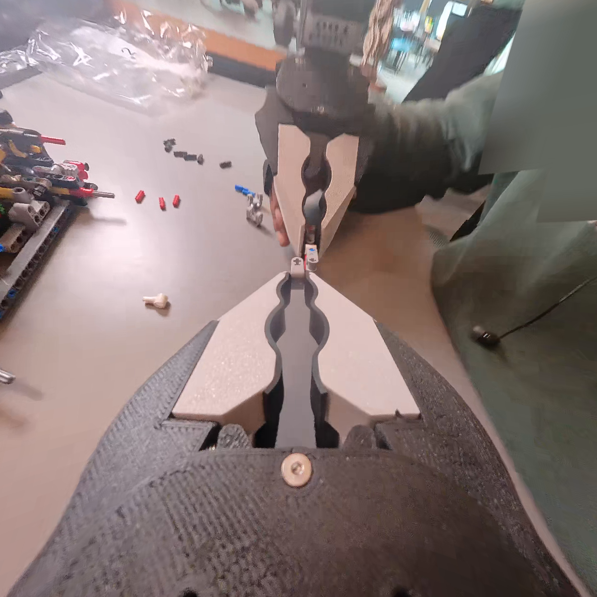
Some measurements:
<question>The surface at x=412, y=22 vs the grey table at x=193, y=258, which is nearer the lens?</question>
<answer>The grey table at x=193, y=258 is nearer the lens.</answer>
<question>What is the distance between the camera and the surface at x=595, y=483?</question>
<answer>Looks like 14.5 centimeters.</answer>
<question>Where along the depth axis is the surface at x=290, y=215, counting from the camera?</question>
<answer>Close to 18.9 centimeters.</answer>
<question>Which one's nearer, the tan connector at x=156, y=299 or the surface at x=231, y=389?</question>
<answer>The surface at x=231, y=389, it seems.</answer>
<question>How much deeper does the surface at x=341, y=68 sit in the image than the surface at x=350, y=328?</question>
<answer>My estimate is 10.3 centimeters.</answer>
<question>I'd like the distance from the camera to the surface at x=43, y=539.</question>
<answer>Around 10.8 centimeters.</answer>
